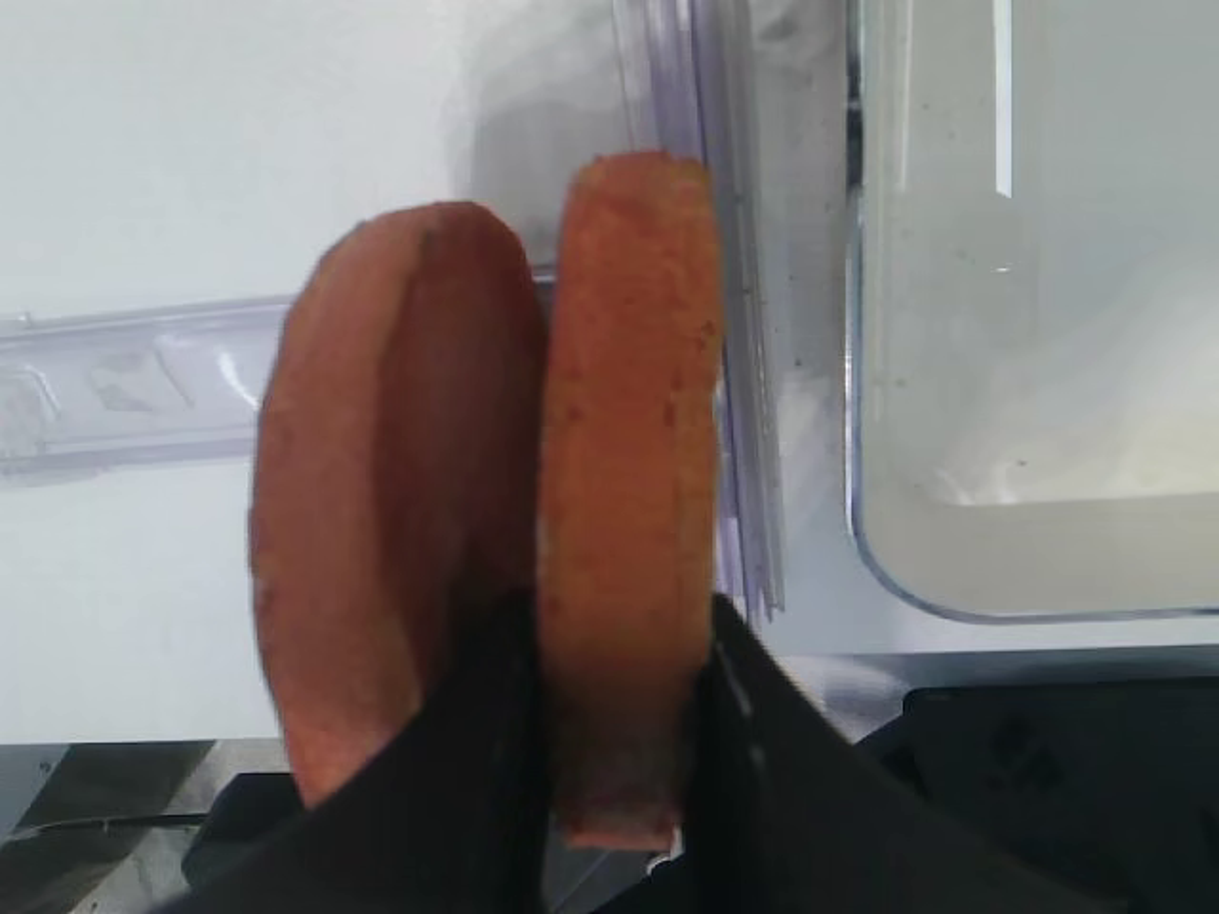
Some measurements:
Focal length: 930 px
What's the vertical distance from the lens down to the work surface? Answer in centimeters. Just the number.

16

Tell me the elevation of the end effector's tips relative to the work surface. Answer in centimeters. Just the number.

7

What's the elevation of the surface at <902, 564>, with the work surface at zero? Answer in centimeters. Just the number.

2

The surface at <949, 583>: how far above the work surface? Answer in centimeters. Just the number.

2

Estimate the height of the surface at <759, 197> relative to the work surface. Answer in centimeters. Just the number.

0

